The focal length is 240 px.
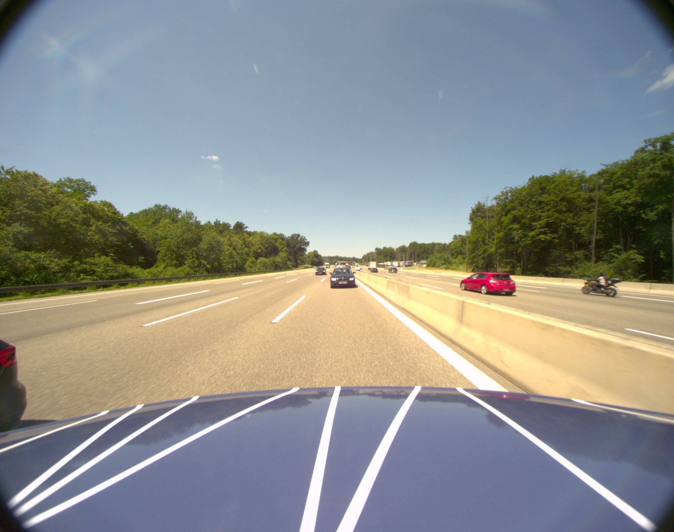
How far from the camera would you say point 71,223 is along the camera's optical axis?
23.7 m

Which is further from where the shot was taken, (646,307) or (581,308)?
(646,307)

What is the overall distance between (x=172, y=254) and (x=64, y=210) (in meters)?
17.3

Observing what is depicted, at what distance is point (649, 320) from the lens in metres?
8.94

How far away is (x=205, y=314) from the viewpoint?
28.8 ft

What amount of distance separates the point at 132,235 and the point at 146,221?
4180 cm

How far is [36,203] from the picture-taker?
71.5 ft

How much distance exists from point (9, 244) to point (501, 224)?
300ft

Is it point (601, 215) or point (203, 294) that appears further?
point (601, 215)

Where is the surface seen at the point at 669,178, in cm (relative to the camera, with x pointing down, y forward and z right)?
(-1235, 3240, 4541)

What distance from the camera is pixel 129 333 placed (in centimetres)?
635

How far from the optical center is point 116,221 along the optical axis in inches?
1545

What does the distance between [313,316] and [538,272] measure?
8187cm

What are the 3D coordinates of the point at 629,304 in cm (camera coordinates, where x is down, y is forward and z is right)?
(199, 1301, 1599)

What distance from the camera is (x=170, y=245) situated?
40781 millimetres

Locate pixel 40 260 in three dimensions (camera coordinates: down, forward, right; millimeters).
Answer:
(-637, 19157, -24107)

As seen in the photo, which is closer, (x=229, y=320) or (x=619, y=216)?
(x=229, y=320)

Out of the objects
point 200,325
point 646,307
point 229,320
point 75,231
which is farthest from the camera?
point 75,231

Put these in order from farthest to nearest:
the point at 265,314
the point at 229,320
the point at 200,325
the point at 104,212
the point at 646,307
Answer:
the point at 104,212, the point at 646,307, the point at 265,314, the point at 229,320, the point at 200,325

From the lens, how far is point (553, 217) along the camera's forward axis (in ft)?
193

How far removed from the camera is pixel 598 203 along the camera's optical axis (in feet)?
153

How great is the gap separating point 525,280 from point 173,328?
16.0m

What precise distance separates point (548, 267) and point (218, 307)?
82464 millimetres
